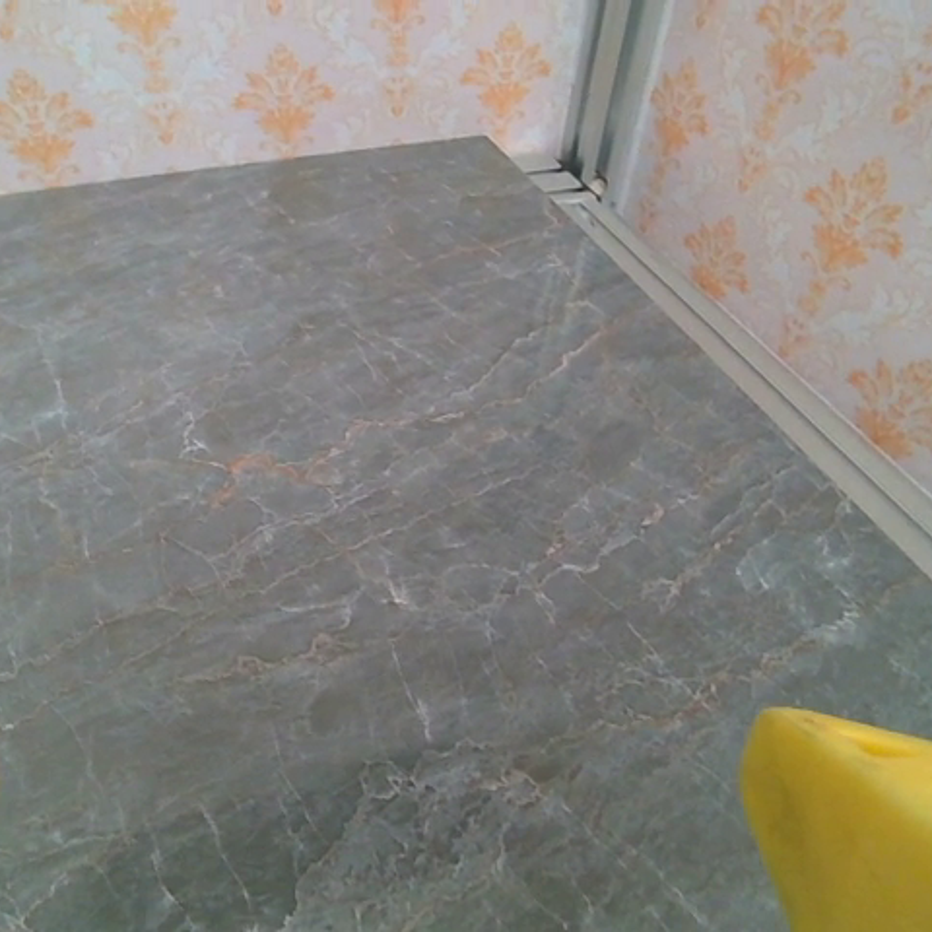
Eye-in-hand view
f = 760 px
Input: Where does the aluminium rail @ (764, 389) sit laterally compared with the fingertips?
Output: 17cm to the right, more or less.
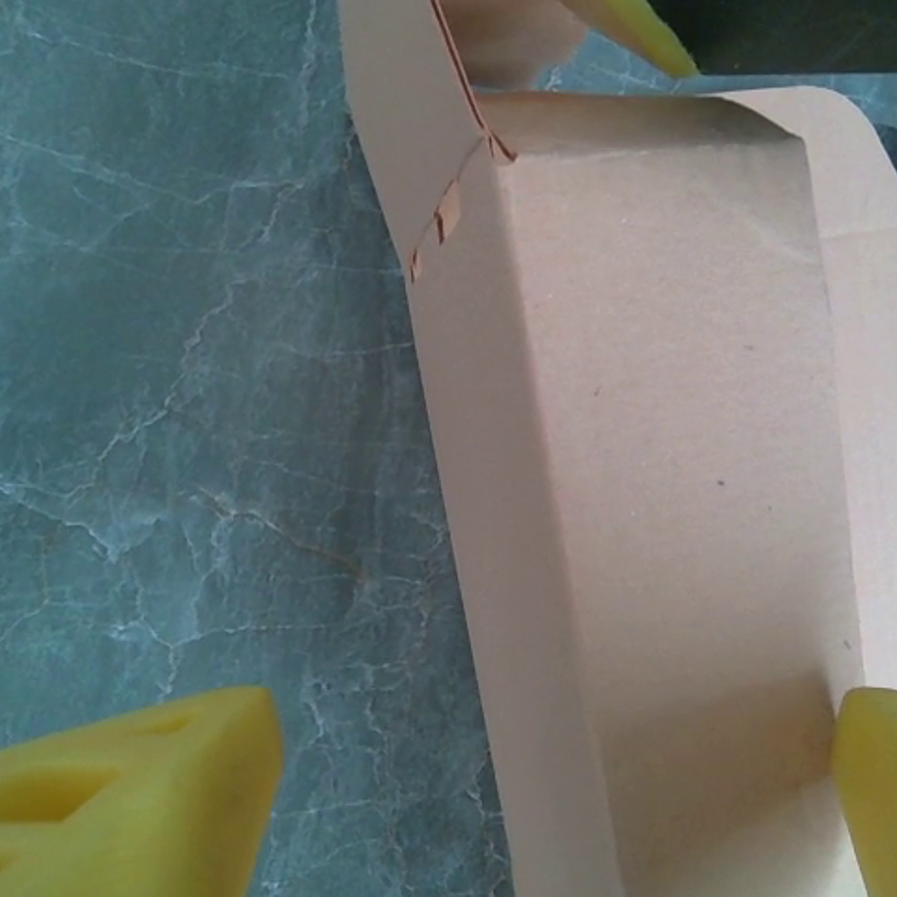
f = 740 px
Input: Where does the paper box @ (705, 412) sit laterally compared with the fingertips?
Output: 2cm to the right, more or less.
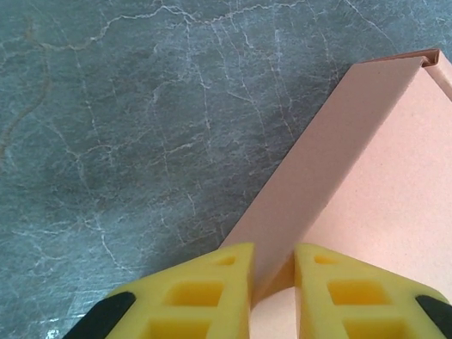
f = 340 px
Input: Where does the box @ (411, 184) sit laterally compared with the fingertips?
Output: 4cm to the right, more or less.
